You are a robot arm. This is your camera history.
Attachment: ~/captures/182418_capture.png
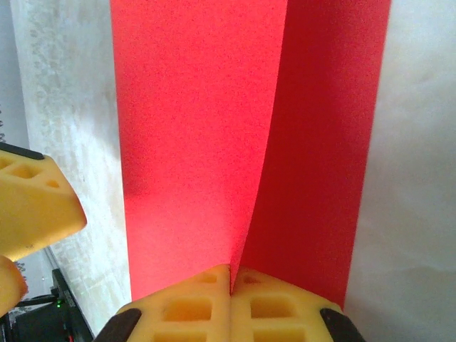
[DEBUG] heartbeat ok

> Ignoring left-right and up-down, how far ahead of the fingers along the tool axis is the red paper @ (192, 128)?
Approximately 4.9 centimeters.
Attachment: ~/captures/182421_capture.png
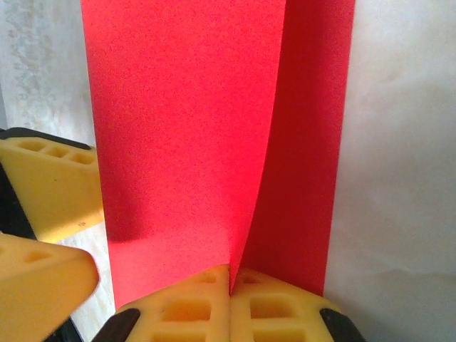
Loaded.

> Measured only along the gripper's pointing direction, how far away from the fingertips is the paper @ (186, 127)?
Approx. 2.2 centimeters.
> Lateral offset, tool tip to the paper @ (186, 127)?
Estimate: 1.4 centimeters left.
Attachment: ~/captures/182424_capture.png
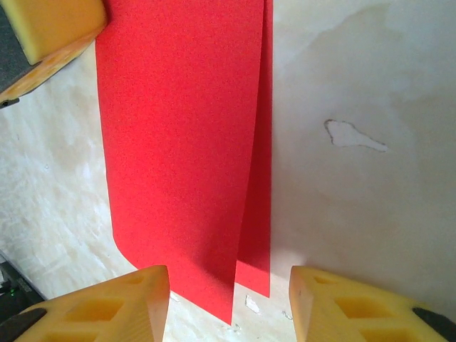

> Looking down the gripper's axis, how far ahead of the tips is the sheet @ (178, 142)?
Looks like 4.2 centimeters.
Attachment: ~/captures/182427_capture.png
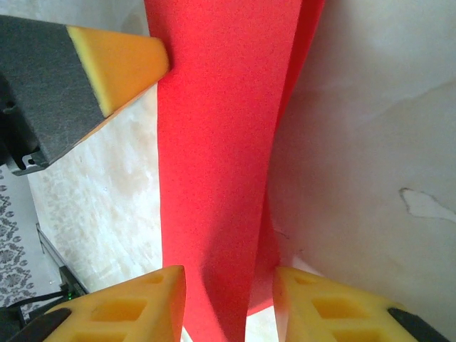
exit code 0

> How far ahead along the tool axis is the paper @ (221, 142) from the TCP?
Around 3.9 centimeters forward.
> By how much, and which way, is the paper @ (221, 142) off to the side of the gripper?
It's 0.3 centimeters left.
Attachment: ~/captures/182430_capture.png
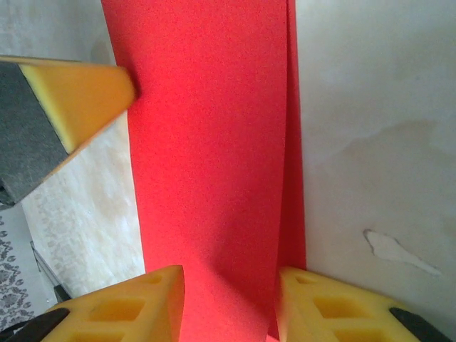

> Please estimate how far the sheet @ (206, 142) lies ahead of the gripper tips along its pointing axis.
Still 2.9 centimeters.
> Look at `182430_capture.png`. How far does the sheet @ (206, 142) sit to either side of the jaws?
Estimate: 0.8 centimeters left.
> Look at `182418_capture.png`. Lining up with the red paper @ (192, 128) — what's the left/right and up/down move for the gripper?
That's 1.6 centimeters left and 3.7 centimeters up.
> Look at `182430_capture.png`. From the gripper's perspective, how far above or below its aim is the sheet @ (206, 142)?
Jog 3.8 centimeters up.
